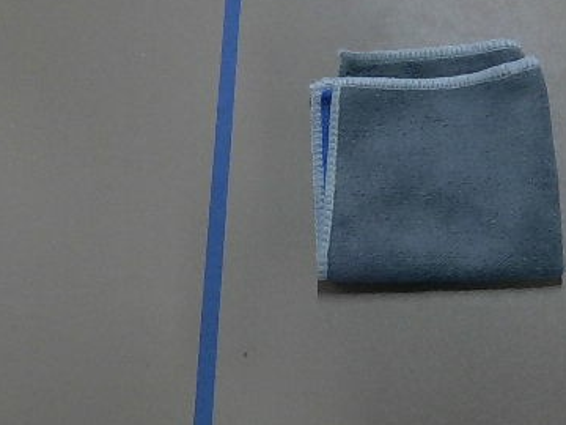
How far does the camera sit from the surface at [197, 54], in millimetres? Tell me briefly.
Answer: Along the camera's viewing axis, the surface at [197, 54] is 453mm out.
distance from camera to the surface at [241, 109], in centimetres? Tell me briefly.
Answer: Along the camera's viewing axis, the surface at [241, 109] is 43.3cm out.
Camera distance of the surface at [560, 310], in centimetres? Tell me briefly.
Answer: The z-distance from the camera to the surface at [560, 310] is 35.3cm.
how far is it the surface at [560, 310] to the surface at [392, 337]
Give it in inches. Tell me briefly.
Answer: Going straight from the surface at [560, 310] to the surface at [392, 337] covers 3.3in.
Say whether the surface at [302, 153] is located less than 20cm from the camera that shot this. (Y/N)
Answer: N
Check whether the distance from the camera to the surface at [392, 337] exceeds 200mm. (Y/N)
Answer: Y
